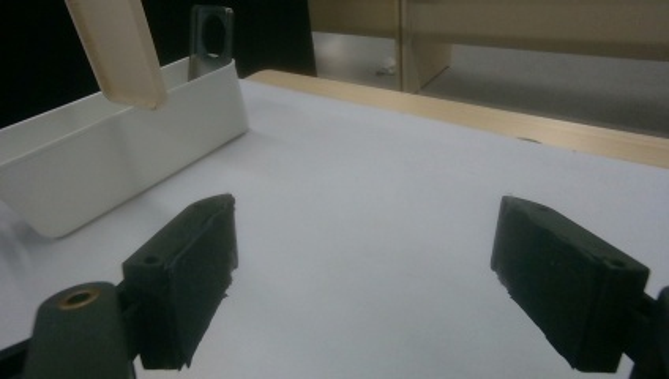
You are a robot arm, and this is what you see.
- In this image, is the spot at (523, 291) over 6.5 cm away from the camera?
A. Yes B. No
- A.
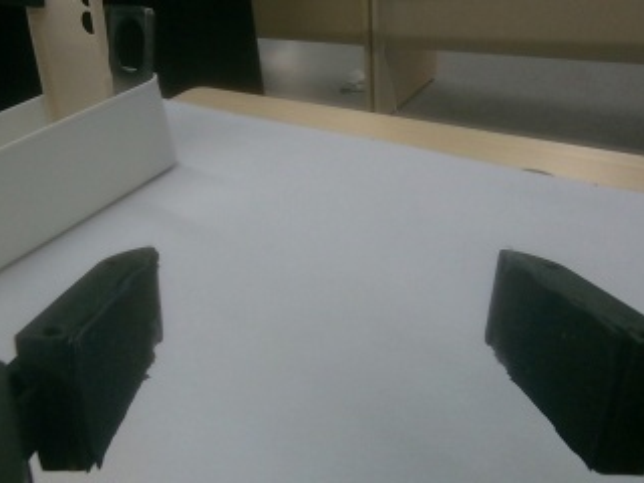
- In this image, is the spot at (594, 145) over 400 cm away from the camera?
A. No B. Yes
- A.
